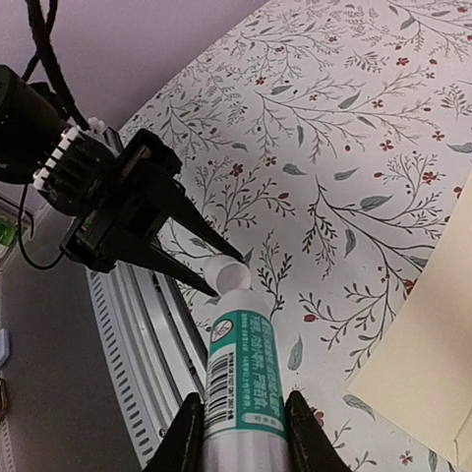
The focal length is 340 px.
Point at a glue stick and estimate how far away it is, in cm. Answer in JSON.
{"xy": [244, 410], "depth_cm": 7.4}
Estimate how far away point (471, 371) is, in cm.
18.8
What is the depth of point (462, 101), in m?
0.277
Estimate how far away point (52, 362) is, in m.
0.439
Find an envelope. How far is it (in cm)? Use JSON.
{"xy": [458, 373], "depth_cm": 19.2}
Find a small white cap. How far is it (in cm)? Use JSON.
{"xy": [226, 274], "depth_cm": 22.0}
